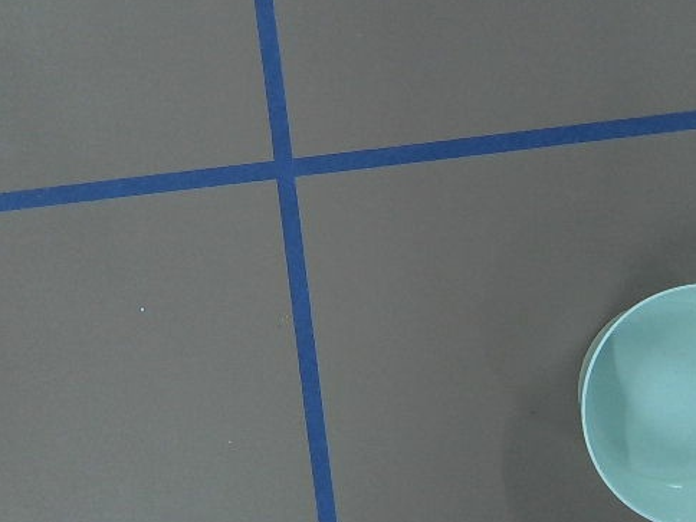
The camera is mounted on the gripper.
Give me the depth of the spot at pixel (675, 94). around 36.1cm
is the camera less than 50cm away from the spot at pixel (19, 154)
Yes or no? yes
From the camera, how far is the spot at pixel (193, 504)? around 38.2cm
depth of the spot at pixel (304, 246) around 37.5cm
